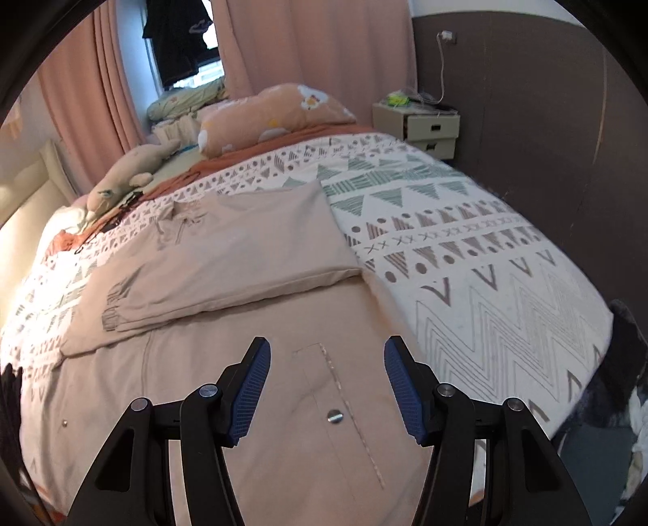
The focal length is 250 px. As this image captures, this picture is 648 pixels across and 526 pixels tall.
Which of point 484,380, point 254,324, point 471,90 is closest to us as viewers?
point 484,380

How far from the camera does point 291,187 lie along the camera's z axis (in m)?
0.526

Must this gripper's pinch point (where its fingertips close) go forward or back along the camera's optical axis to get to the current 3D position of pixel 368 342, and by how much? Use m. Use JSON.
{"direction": "forward", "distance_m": 0.118}

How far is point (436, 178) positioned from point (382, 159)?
15.3 cm

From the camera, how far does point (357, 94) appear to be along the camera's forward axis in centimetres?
125.9

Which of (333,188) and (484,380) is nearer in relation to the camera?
(484,380)

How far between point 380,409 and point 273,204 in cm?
42.5

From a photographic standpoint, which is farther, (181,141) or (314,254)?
(181,141)

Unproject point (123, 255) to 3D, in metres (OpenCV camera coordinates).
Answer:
(-0.516, -0.058, 0.471)

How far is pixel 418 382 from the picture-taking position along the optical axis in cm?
8.1

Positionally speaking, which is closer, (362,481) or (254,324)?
(362,481)

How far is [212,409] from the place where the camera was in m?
0.067

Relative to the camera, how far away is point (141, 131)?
1.024 meters

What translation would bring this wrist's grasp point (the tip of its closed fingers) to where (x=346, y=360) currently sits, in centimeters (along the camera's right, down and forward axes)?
(1.7, 4.5, 10.9)

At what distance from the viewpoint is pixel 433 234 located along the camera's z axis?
361 millimetres

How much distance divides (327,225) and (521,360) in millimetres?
343

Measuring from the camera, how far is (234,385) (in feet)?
0.263

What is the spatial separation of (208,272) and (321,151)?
1.590ft

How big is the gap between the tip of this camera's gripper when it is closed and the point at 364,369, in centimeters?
11.6

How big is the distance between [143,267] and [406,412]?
53.3 cm

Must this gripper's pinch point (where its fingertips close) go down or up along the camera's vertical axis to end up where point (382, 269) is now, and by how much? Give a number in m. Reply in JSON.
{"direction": "up", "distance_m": 0.048}

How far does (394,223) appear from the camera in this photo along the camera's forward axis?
0.388 m

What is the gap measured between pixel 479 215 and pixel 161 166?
4.821ft

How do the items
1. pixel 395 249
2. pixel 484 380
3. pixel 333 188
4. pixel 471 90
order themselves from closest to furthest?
pixel 484 380, pixel 395 249, pixel 333 188, pixel 471 90

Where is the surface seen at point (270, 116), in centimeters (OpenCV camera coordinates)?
(-22.7, -63.0, 80.8)

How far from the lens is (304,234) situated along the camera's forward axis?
1.299ft

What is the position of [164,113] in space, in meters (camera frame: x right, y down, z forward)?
(-1.096, -1.105, 1.121)
